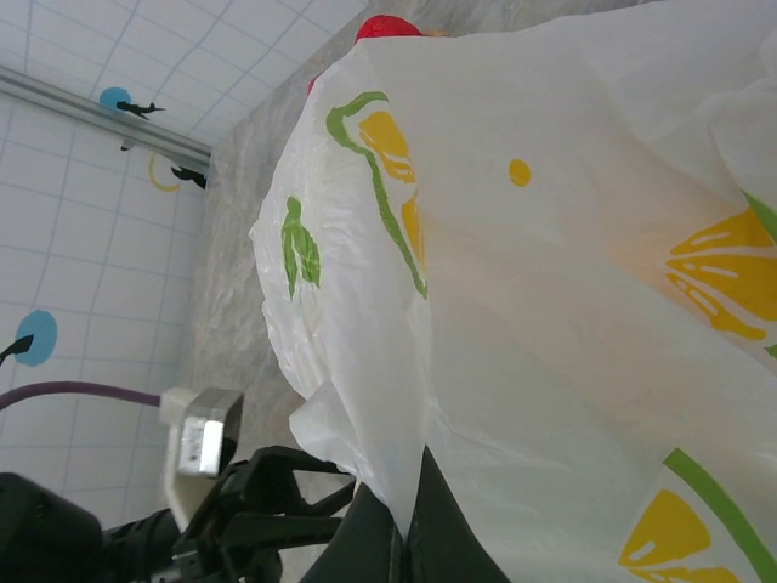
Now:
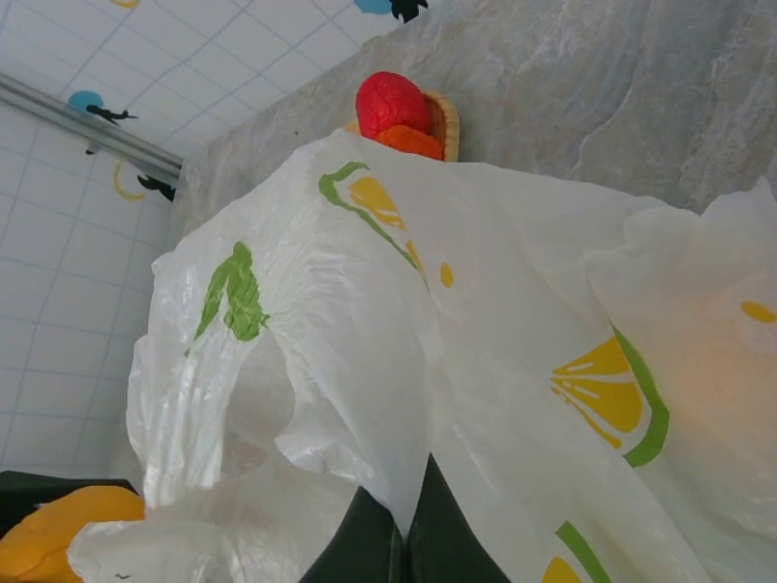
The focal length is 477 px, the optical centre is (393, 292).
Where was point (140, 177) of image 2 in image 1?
[173, 169]
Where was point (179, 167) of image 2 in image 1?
[208, 155]
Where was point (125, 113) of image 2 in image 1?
[152, 106]
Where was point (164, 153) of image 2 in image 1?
[194, 143]
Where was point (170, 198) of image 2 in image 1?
[203, 186]
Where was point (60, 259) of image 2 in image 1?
[105, 252]
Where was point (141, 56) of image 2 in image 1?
[157, 44]
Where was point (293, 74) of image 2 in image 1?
[303, 44]
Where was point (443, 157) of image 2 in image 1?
hidden
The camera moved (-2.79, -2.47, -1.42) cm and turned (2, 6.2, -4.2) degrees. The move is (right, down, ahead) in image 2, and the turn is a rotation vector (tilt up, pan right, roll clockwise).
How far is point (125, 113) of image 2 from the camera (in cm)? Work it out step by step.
Match in image 1: (152, 106)
Lens distortion: small
Without the rotation = (152, 106) rotated by (-2, -6.2, 4.2) degrees = (102, 94)
Shift in x = 102 - 125 = -23 px
Pixels from centre = 102 - 393 = -291 px
Depth = (focal length * move right - pixels from centre * move ahead) / shift = (477 * (-2.79) - (-291) * (-1.42)) / (-23) = (-1330.83 - 413.22) / (-23) = -1744.05 / (-23) = 75.8 cm
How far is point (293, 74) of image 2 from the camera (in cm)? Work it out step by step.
Match in image 1: (303, 44)
Lens distortion: small
Without the rotation = (303, 44) rotated by (-2, -6.2, 4.2) degrees = (269, 51)
Shift in x = 269 - 293 = -24 px
Pixels from centre = 269 - 393 = -124 px
Depth = (focal length * move right - pixels from centre * move ahead) / shift = (477 * (-2.79) - (-124) * (-1.42)) / (-24) = (-1330.83 - 176.08) / (-24) = -1506.91 / (-24) = 62.8 cm
